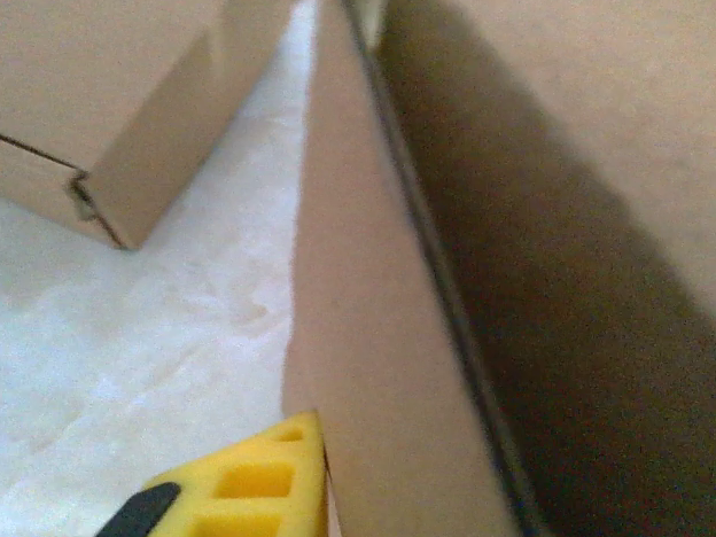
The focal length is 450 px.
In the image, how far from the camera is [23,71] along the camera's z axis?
0.452 feet

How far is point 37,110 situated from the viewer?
13.4 centimetres

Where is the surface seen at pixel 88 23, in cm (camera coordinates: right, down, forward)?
(-9.0, -8.2, 15.0)

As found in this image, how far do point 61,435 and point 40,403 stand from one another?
1.3cm

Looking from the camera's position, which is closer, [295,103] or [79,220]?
[79,220]

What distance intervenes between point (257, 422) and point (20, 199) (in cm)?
11.9

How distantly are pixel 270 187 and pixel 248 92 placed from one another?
5.1 centimetres

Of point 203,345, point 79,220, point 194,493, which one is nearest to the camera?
point 194,493

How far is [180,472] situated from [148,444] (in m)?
0.096

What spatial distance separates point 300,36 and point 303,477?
23.9 cm

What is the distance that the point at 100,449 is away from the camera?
144mm

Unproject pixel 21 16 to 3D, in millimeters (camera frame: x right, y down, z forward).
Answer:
(-110, -82, 146)

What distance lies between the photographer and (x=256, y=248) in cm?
18.6

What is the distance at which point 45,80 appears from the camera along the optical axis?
0.454 ft

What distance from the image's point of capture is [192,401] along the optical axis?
156 mm

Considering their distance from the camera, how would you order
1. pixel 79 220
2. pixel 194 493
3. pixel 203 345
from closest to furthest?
pixel 194 493 → pixel 79 220 → pixel 203 345

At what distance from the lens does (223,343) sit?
6.57 inches

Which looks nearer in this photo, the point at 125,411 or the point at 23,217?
the point at 125,411

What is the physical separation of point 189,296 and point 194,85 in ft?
0.255

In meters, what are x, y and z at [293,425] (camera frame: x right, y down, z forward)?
(-0.012, 0.029, 0.083)

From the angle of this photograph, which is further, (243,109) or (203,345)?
(243,109)

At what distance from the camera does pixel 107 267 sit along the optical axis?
0.556ft

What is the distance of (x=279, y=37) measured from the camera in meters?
0.224
